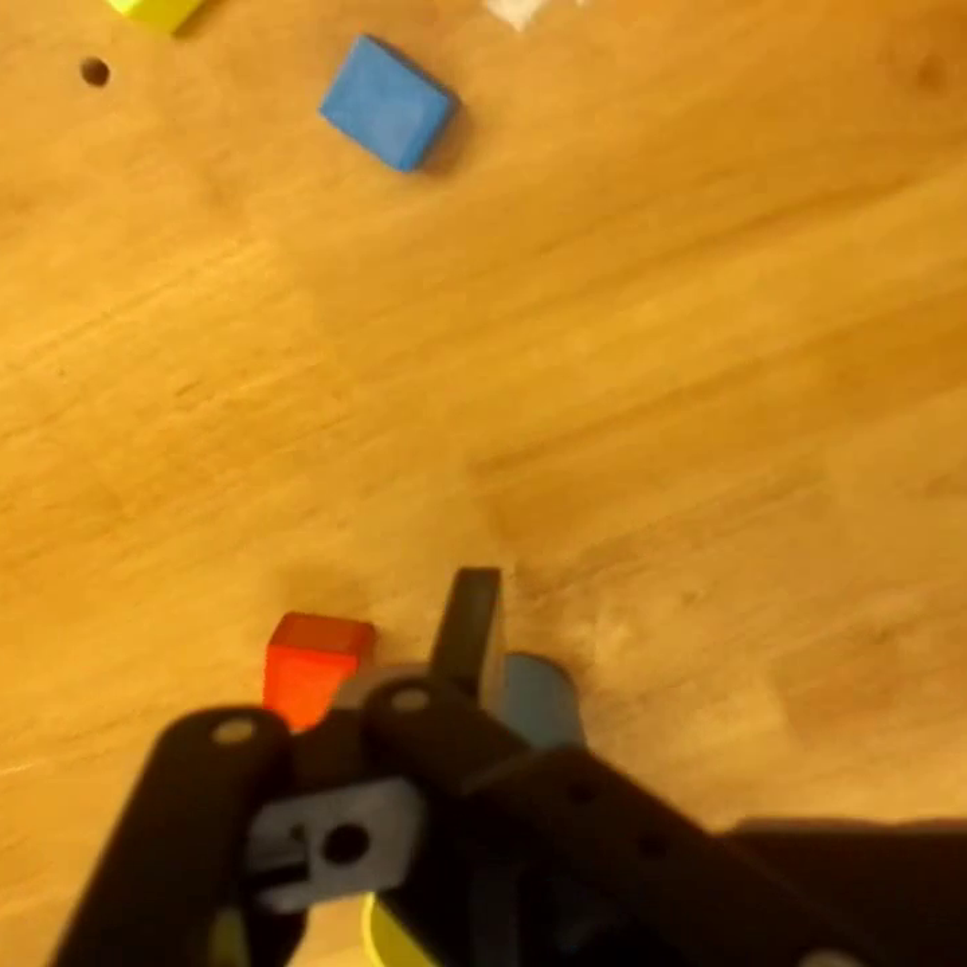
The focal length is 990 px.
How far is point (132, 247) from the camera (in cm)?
36.0
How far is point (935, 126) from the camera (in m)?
0.343
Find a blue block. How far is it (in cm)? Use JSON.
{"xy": [386, 105], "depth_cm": 31.5}
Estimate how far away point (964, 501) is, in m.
0.391
